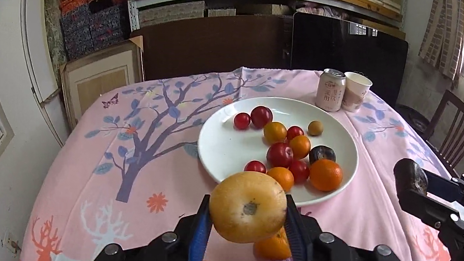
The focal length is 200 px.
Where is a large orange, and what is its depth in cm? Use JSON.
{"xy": [325, 175], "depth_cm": 23.8}
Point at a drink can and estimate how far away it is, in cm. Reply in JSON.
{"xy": [333, 81], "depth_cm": 38.7}
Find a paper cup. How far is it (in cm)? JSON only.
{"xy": [358, 84], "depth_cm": 38.0}
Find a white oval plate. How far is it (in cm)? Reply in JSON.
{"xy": [226, 149], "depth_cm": 32.2}
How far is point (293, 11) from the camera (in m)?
1.017
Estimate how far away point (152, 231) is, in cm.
21.7
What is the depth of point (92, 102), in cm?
94.1
